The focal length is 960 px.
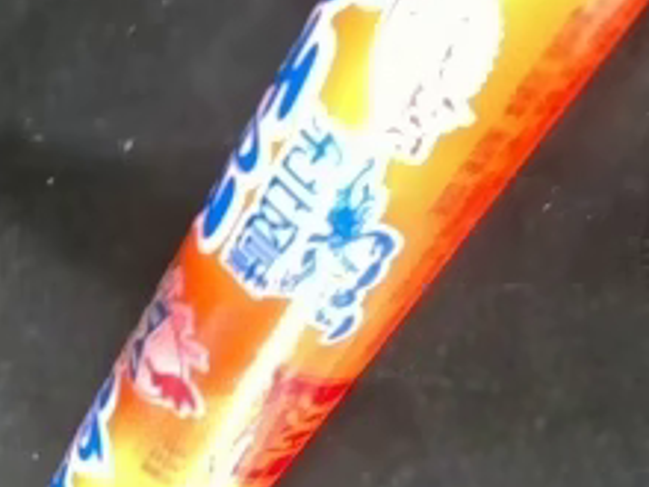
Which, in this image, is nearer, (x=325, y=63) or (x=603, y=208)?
(x=325, y=63)

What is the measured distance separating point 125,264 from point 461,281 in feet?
0.163

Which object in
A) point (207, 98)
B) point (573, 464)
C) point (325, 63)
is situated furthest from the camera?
point (573, 464)

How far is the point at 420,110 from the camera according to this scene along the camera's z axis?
0.098 m

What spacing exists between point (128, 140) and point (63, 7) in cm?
2.0

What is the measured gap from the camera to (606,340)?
14.9 centimetres

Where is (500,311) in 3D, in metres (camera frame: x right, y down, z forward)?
(0.026, 0.010, 0.146)

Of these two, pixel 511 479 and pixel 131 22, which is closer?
pixel 131 22

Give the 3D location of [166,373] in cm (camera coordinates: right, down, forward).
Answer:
(-2.1, 1.7, 12.4)

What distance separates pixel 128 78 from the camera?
123mm

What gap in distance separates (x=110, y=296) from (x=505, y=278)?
0.193 feet

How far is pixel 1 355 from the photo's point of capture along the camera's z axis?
0.152 metres

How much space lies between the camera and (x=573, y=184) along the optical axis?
0.133 m

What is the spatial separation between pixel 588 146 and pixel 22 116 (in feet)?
0.247

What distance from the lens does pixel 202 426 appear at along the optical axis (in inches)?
4.90

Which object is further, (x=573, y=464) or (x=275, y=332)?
(x=573, y=464)

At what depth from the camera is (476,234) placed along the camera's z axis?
0.451ft

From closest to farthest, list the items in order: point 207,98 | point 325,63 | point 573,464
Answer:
point 325,63
point 207,98
point 573,464

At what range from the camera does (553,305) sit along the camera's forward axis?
0.145 metres

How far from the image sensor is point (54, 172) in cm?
13.2

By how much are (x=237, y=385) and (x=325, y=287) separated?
19mm

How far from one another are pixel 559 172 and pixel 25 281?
0.079 meters

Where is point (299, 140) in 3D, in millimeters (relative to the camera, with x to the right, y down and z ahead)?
(-3, -11, 104)
